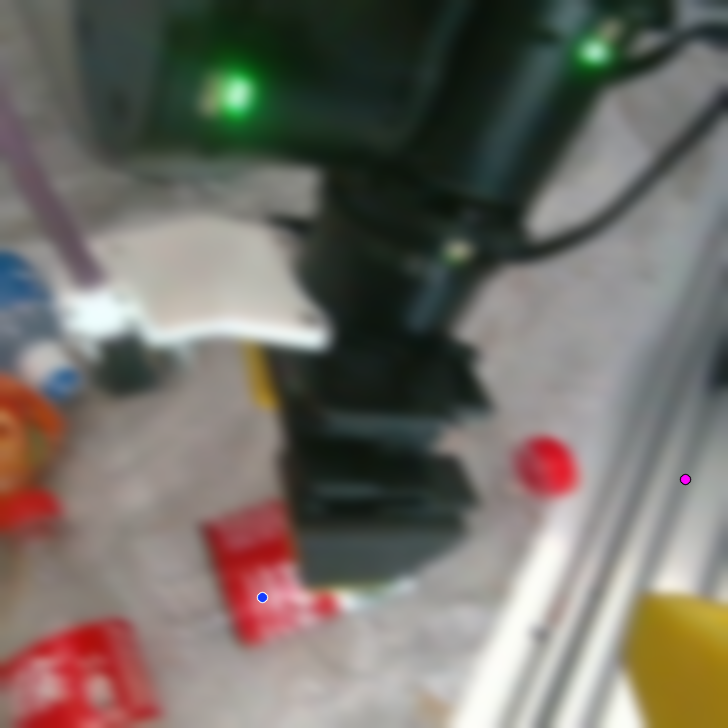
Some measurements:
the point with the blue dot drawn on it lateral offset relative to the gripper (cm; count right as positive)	-1.0
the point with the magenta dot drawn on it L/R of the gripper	right
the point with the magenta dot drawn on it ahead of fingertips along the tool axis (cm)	25.9
